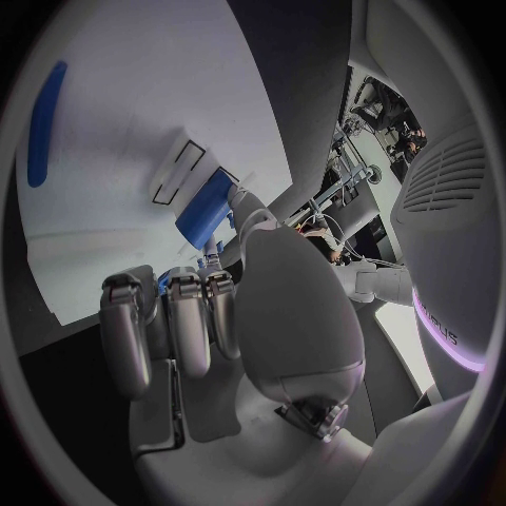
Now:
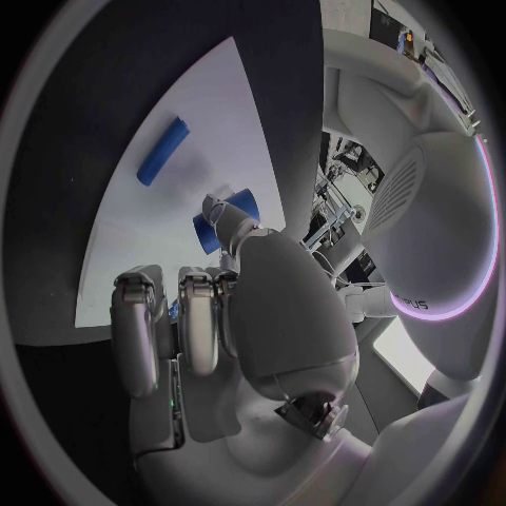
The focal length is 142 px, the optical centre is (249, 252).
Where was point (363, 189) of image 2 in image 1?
[380, 149]
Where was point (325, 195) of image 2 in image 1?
[339, 150]
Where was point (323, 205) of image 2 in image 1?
[336, 160]
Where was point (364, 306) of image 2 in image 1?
[375, 286]
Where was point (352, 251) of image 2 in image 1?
[365, 215]
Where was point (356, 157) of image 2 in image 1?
[376, 114]
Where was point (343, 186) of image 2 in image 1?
[359, 142]
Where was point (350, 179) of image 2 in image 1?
[367, 137]
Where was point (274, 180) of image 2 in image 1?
[273, 119]
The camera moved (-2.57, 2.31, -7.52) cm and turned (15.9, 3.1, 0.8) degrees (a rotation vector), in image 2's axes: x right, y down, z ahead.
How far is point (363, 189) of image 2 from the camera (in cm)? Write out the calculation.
In image 1: (380, 149)
Lens distortion: too large to triangulate
Depth ≈ 194.6 cm
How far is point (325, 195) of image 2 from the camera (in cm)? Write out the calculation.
In image 1: (339, 150)
Lens distortion: too large to triangulate
Depth ≈ 144.3 cm
